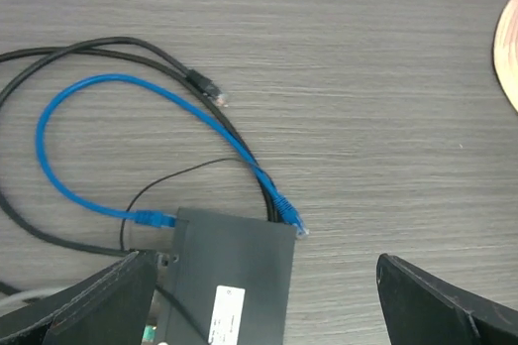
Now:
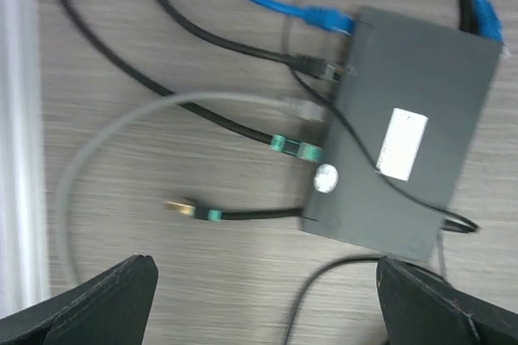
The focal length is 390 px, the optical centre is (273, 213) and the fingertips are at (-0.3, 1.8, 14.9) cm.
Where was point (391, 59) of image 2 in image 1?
[208, 246]
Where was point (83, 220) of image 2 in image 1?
out of view
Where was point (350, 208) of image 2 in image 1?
out of view
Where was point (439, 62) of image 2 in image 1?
[247, 244]
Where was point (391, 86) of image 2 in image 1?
[211, 267]
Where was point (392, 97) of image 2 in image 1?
[214, 276]
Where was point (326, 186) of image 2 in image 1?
out of view
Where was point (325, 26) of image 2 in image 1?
[153, 224]
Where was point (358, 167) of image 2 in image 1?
[191, 343]
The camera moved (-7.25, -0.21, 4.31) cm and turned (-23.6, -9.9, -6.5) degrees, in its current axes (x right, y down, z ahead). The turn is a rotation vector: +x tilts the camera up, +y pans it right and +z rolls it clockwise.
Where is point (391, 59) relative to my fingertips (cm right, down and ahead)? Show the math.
In image 1: (208, 246)
Lens distortion: small
Without the rotation = (208, 246) rotated by (23.6, 9.9, 6.5) degrees = (281, 77)
Shift in x = 281 - 391 = -110 px
Pixels from centre = 281 - 273 = 8 px
Depth = (focal length * move right - pixels from centre * move ahead) / shift = (390 * (-7.25) - 8 * 4.31) / (-110) = (-2827.5 - 34.48) / (-110) = -2861.98 / (-110) = 26.0 cm
Right of the camera = (x - centre x) * depth / focal length = (391 - 273) * 26.0 / 390 = 7.9 cm
Down from the camera = (y - centre y) * depth / focal length = (59 - 213) * 26.0 / 390 = -10.3 cm
From the fingertips = (right, down, depth) - fingertips = (7.9, -10.3, 26.0) - (-0.3, 1.8, 14.9) = (8.2, -12.1, 11.1) cm
Between the fingers? no
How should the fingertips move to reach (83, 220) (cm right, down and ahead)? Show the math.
In image 1: out of view, so can't triangulate
Depth by eye ~ 32.3 cm
Right of the camera = (x - centre x) * depth / focal length = (83 - 273) * 32.3 / 390 = -15.7 cm
Down from the camera = (y - centre y) * depth / focal length = (220 - 213) * 32.3 / 390 = 0.6 cm
From the fingertips = (right, down, depth) - fingertips = (-15.7, 0.6, 32.3) - (-0.3, 1.8, 14.9) = (-15.4, -1.2, 17.4) cm
Between the fingers? no
